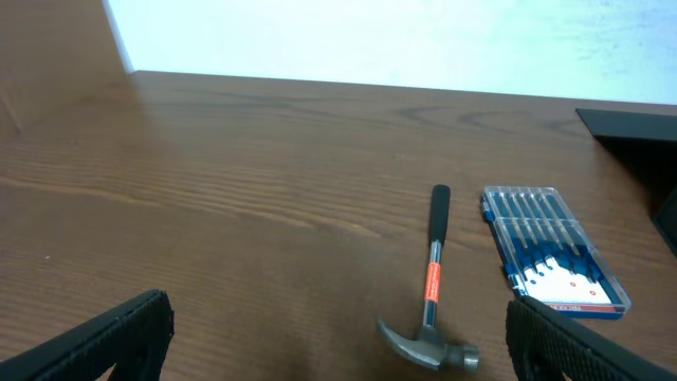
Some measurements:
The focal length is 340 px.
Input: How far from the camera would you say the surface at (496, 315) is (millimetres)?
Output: 242
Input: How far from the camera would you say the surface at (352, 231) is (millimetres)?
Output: 313
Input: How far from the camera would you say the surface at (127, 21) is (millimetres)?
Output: 633
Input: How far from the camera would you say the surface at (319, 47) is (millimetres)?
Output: 574
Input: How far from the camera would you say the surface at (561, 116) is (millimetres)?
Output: 480
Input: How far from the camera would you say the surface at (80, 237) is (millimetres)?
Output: 313
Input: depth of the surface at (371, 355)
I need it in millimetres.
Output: 222
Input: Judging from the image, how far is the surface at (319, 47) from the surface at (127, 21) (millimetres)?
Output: 375
